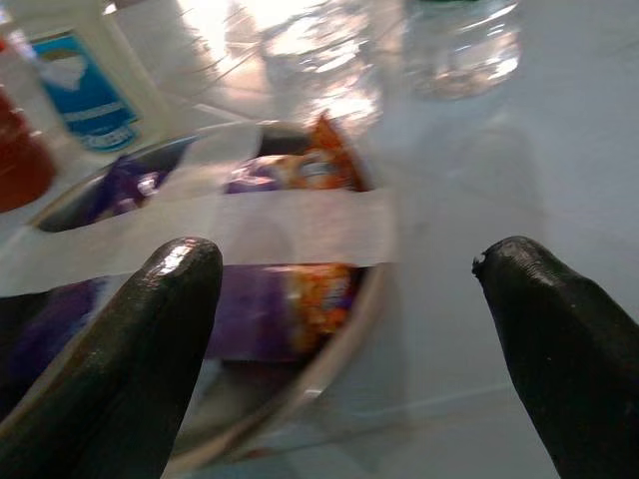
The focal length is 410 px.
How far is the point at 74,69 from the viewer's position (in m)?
0.195

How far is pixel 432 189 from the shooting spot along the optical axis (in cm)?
17.7

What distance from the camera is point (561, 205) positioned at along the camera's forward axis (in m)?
0.155

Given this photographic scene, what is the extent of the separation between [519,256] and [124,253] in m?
0.127

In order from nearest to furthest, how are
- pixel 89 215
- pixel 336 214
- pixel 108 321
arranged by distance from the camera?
pixel 108 321 < pixel 336 214 < pixel 89 215

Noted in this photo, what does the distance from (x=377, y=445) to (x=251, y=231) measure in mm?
76

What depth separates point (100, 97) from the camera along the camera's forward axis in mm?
207

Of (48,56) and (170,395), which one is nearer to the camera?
(170,395)

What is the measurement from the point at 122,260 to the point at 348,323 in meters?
0.086

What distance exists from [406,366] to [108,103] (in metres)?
0.196

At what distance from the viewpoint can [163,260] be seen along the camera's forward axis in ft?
0.268

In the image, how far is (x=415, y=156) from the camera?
0.640 ft

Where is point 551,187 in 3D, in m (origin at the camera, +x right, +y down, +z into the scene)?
(0.096, -0.020, 0.163)

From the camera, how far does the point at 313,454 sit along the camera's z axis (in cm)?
11.2

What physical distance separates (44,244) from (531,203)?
0.196 metres

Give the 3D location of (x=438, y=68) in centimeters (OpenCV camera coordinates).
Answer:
(6.6, -9.0, 21.5)

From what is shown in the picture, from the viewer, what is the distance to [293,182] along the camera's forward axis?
149mm

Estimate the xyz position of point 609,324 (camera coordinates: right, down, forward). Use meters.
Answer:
(0.047, 0.014, 0.063)

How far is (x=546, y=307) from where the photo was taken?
0.235ft

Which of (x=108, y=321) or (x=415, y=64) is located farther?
(x=415, y=64)

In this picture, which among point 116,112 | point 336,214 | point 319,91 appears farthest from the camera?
point 319,91

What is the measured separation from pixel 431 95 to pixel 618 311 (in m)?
0.187

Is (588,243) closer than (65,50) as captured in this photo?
Yes
